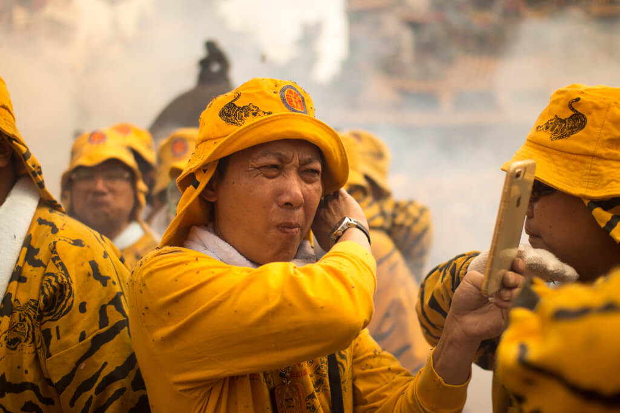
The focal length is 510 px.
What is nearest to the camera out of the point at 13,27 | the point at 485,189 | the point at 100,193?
the point at 100,193

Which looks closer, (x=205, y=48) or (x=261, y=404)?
(x=261, y=404)

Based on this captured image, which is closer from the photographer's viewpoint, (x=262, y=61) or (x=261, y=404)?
(x=261, y=404)

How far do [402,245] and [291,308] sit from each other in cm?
335

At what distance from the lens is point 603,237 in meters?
1.61

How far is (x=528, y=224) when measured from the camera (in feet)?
5.85

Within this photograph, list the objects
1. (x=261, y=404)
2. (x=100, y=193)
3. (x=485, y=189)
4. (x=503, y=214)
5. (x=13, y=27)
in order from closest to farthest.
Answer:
(x=503, y=214), (x=261, y=404), (x=100, y=193), (x=13, y=27), (x=485, y=189)

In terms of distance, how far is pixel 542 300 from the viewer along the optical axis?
30.1 inches

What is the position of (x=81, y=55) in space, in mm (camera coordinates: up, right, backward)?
(1914, -2890, -6426)

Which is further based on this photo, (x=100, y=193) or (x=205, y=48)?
(x=205, y=48)

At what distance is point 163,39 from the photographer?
7133 millimetres

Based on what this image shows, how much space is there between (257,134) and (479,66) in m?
6.35

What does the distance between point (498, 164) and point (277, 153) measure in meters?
5.70

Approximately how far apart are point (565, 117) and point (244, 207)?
43.5 inches

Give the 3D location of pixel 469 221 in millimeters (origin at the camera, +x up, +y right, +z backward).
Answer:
(-195, 2053, -6539)

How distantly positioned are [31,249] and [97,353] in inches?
17.7

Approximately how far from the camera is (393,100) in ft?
24.6

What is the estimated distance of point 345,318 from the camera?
52.9 inches

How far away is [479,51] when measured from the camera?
23.5 feet

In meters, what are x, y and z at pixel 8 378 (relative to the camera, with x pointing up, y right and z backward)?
(-0.57, -1.00, -1.69)

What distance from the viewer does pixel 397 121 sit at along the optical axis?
7.45 metres

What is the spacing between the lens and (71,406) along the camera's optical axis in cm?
175

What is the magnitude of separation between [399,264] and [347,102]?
13.1 feet
